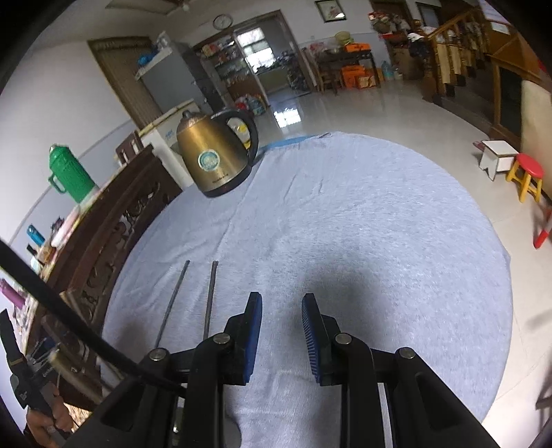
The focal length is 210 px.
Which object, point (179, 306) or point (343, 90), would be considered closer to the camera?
point (179, 306)

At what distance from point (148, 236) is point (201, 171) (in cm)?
29.1

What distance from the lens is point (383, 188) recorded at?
0.336 meters

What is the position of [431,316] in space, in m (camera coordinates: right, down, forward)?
(0.174, 0.084, 0.186)

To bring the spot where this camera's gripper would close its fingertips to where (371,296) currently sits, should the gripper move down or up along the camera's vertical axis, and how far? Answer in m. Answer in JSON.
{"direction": "down", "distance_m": 0.028}

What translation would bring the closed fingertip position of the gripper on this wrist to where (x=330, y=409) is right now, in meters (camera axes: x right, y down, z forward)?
(0.053, 0.139, 0.038)

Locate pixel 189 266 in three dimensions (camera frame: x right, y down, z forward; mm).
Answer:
(-183, 47, 401)

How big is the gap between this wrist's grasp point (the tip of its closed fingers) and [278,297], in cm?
15.9

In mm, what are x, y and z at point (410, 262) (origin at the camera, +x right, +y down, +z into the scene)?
(171, 26, 238)

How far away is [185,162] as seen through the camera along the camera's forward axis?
1.591 ft

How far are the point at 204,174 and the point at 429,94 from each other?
10.418 ft

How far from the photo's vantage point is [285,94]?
3787mm

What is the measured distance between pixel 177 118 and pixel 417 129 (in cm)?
228.6

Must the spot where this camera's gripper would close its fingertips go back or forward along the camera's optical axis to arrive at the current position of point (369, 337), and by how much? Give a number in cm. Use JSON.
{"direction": "forward", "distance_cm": 7.6}

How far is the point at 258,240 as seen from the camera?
14.56 inches

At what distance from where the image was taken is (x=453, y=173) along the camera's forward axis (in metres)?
1.032

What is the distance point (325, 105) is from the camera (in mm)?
2662

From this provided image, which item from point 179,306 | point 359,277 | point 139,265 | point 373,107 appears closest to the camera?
point 359,277

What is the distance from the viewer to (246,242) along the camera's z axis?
379 mm

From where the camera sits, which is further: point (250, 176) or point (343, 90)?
point (343, 90)

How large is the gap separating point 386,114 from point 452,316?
8.308 ft

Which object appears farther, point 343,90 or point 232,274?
point 343,90

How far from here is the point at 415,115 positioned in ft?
5.547

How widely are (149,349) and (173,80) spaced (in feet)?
9.863

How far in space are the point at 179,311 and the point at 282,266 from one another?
0.664 ft

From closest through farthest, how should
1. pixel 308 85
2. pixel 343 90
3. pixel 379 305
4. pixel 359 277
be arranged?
1. pixel 379 305
2. pixel 359 277
3. pixel 343 90
4. pixel 308 85

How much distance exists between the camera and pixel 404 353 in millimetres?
66
